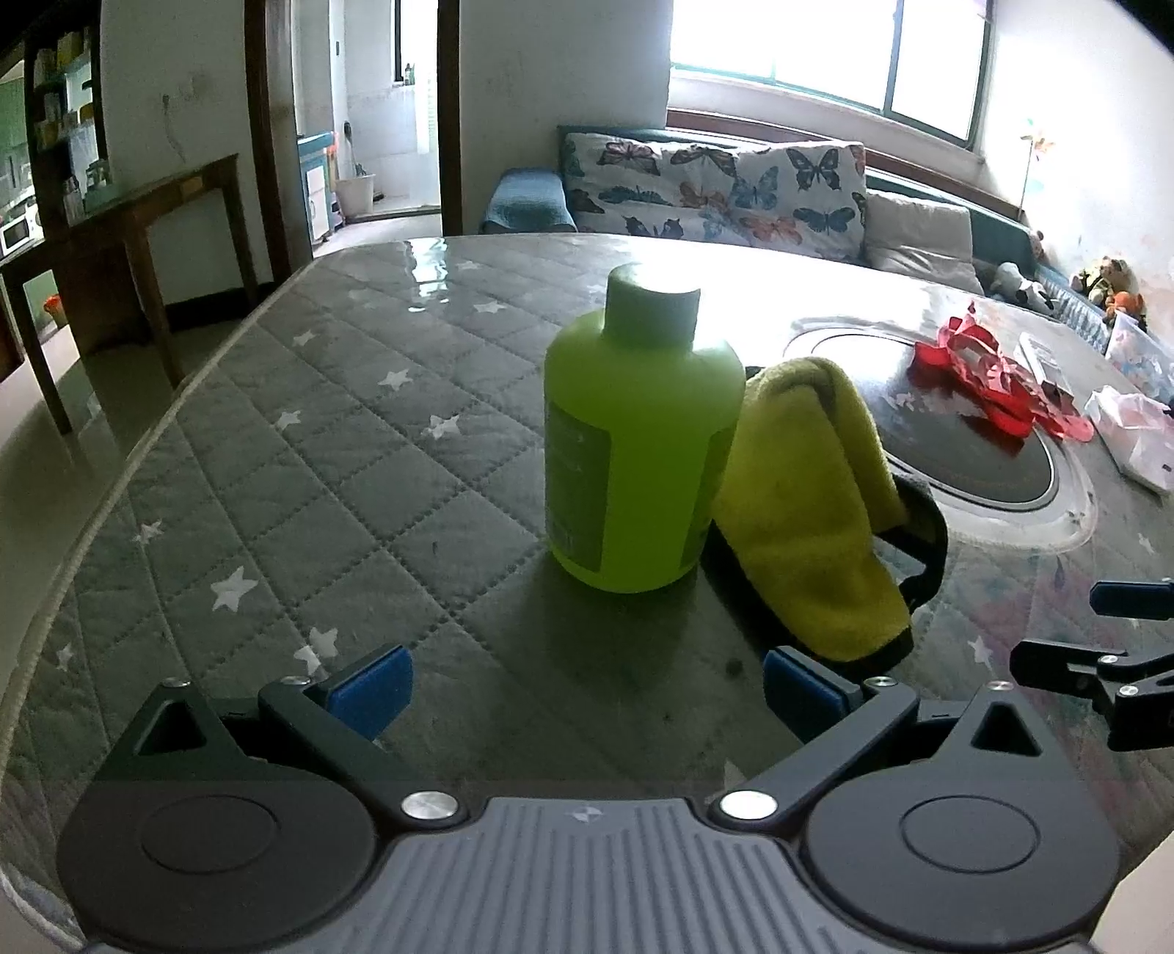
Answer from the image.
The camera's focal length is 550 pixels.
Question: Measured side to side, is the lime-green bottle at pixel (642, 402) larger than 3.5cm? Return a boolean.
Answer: True

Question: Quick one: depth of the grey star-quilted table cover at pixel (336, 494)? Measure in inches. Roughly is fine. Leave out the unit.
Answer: 10

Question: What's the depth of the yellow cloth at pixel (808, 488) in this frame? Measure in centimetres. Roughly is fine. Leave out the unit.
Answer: 21

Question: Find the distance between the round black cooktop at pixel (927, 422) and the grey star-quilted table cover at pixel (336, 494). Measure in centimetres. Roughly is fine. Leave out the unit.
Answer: 39

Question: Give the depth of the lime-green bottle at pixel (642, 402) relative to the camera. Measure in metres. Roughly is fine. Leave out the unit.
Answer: 0.15

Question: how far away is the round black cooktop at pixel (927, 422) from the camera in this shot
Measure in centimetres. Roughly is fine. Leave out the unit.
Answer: 34

